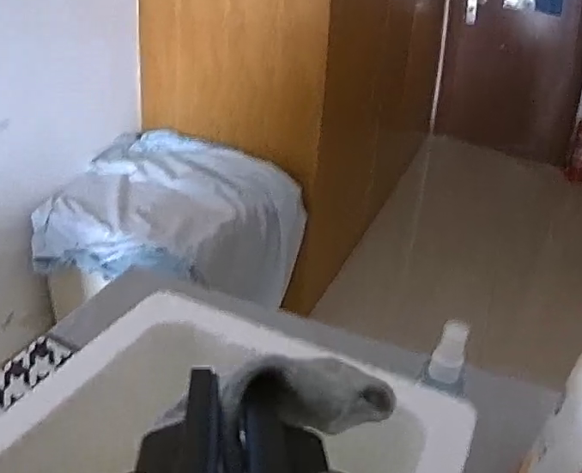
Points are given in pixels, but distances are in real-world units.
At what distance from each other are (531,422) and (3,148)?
3.738ft

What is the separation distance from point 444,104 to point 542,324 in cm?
209.6

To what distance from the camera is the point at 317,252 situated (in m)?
1.581

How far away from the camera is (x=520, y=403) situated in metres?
0.421

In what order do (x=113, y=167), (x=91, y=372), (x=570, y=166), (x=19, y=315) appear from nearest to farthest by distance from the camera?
(x=91, y=372) < (x=19, y=315) < (x=113, y=167) < (x=570, y=166)

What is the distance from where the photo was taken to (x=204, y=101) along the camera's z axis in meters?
1.410

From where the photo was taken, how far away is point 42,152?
46.44 inches

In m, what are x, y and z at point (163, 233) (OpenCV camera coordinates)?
(-0.267, -0.008, 1.086)

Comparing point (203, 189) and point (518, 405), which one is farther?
point (203, 189)

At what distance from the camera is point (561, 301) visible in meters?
1.882

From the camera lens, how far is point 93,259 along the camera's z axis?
1.103 m

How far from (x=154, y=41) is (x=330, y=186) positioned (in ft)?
2.141

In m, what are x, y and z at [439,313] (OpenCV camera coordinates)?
(0.516, 0.263, 1.764)

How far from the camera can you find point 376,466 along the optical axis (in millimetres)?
228

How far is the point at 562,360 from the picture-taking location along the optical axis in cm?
156.9

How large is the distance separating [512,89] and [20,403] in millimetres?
3593

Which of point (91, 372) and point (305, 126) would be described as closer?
point (91, 372)

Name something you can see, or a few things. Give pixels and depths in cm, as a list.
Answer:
- box (22, 466): 17.4 cm
